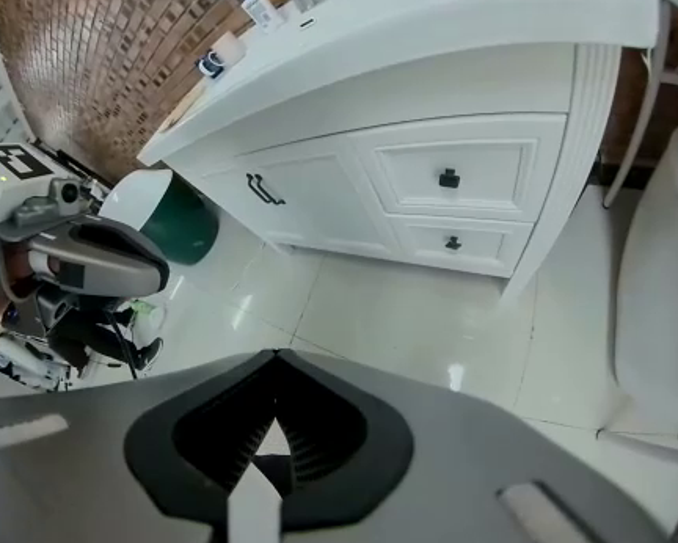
Can you tell how far the spot at column 142, row 368 is from the camera in inches? Answer in a sentence. -> The depth of the spot at column 142, row 368 is 48.5 inches.
The spot at column 344, row 137 — depth in inches? Answer in a sentence. -> The distance from the camera to the spot at column 344, row 137 is 14.1 inches.
I'm trying to tell which is farther from the camera, the spot at column 482, row 335 or the spot at column 284, row 242. Answer in a sentence. -> Comparing how far the spot at column 482, row 335 and the spot at column 284, row 242 are from the camera, the farther is the spot at column 284, row 242.
Estimate the distance from the camera to the spot at column 173, row 192. Answer in inches. Answer in a sentence. -> Along the camera's viewing axis, the spot at column 173, row 192 is 46.9 inches out.
At what distance from the camera does the spot at column 190, row 240 appear in inches? Answer in a sentence. -> The camera is separated from the spot at column 190, row 240 by 55.3 inches.
Please give distance of the spot at column 284, row 242 from the spot at column 482, row 335. Answer in inches. Answer in a sentence. -> A string stretched from the spot at column 284, row 242 to the spot at column 482, row 335 would measure 31.2 inches.
